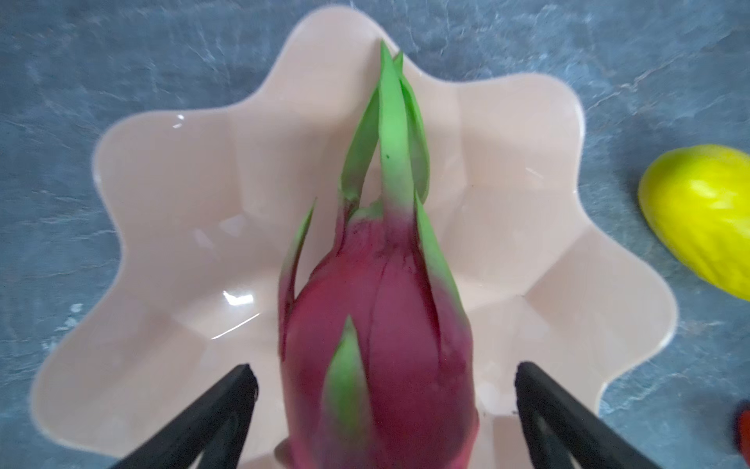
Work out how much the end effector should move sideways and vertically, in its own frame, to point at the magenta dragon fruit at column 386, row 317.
Go 0.4 cm right and 2.1 cm up.

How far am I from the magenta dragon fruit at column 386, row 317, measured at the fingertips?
I'd put it at 2.3 cm.

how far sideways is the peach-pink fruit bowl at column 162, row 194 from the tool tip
From here, 9.4 cm left.

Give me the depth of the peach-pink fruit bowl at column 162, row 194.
Looks like 11.6 cm.

